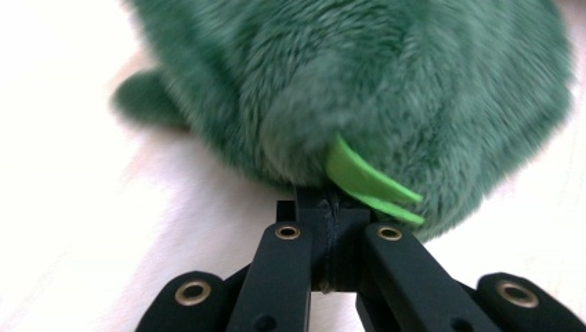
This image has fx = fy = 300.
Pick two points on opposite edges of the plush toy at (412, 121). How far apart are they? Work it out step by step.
Real span: about 14.6 cm
Edges: (140, 121), (561, 121)
Span in pixels = 561 - 140 = 421 px
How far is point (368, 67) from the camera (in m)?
0.072
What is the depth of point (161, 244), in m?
0.106
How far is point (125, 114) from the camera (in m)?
0.127
